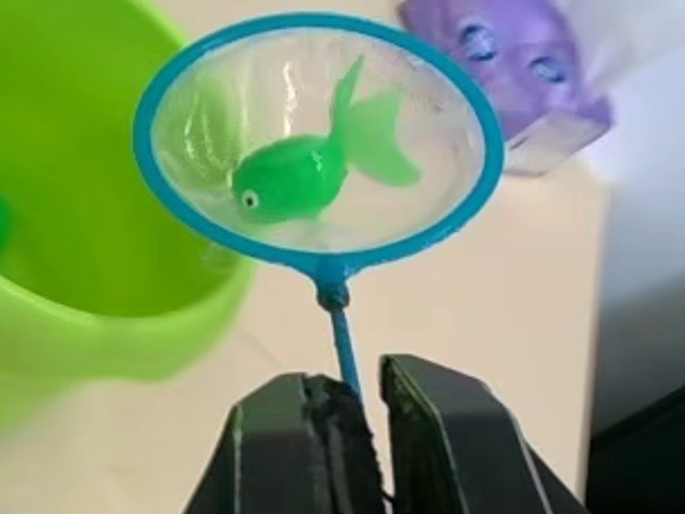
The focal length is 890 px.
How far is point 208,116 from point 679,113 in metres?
0.61

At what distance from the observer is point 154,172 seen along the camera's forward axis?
0.564 ft

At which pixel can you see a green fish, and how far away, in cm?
(303, 174), 17.7 cm

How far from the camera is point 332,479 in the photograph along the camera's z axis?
0.07 metres

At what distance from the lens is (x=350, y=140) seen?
184 millimetres

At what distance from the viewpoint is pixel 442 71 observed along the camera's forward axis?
0.19 meters

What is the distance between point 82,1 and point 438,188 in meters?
0.11

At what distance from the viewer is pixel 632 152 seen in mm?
739

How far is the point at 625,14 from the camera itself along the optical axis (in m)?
0.68

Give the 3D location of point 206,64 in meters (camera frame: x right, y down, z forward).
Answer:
(-0.028, -0.039, 0.186)

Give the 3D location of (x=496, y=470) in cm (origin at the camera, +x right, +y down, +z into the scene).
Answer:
(1.2, 1.6, 6.7)

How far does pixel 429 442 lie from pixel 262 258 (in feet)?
0.32

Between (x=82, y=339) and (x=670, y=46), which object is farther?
(x=670, y=46)

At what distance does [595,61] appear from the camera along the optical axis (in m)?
0.69

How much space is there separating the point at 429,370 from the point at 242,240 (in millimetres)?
85

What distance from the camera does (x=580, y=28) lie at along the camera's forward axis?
687mm
